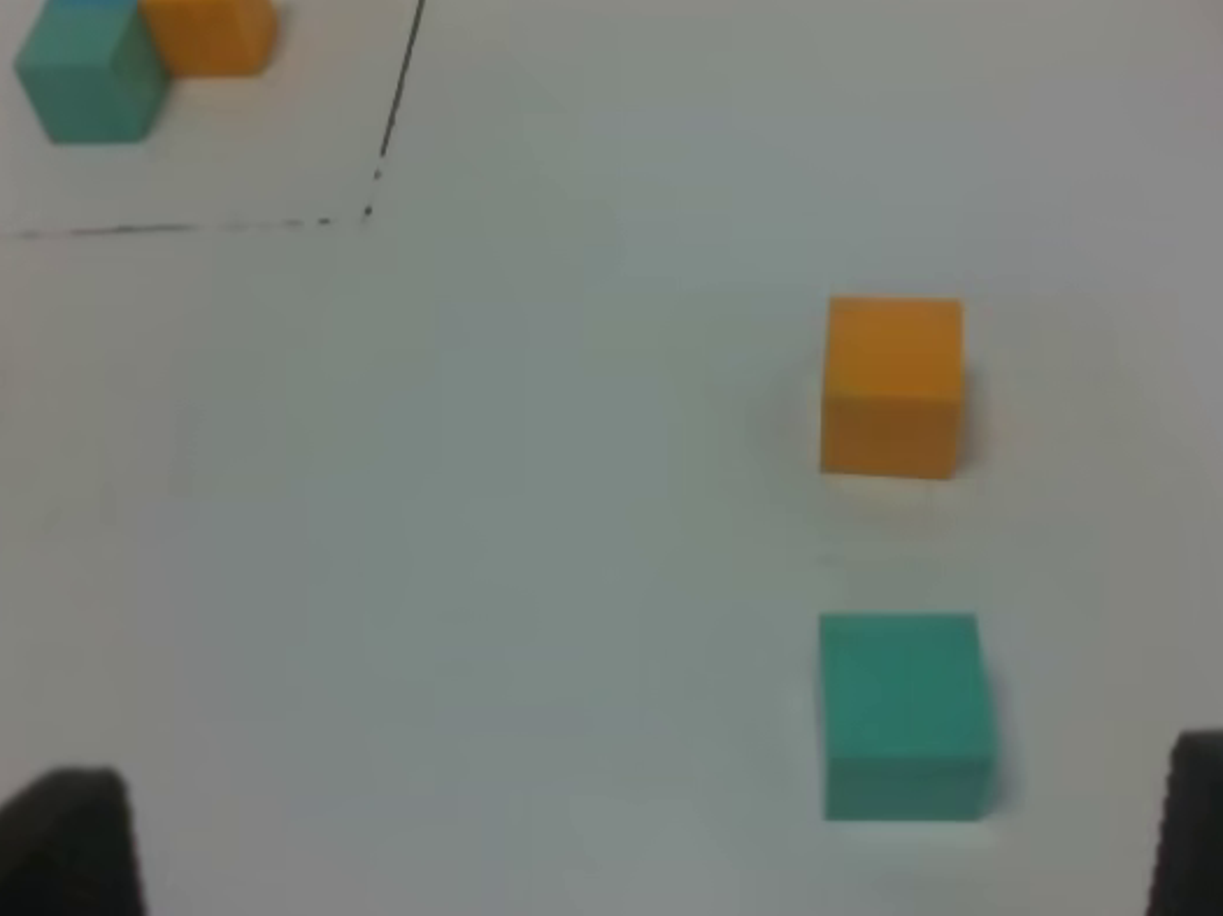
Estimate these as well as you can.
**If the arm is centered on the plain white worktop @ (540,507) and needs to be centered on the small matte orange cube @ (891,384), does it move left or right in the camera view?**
right

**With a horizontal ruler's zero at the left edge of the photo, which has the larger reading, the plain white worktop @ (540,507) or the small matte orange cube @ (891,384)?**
the small matte orange cube

